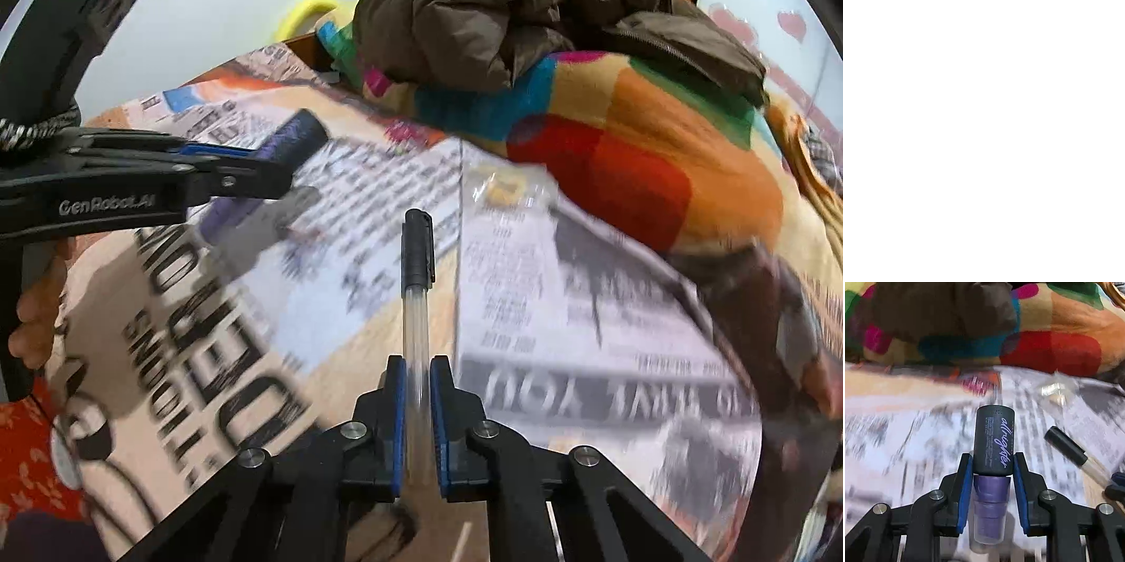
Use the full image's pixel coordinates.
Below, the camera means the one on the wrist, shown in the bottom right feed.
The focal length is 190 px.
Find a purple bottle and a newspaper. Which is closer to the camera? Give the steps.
Purple bottle: pixel (993, 446), depth ≈ 10.6 cm
Newspaper: pixel (869, 428), depth ≈ 15.5 cm
Comparison: 10.6 < 15.5
Closer: purple bottle
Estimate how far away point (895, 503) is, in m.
0.119
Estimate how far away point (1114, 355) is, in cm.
27.6
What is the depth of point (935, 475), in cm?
13.9
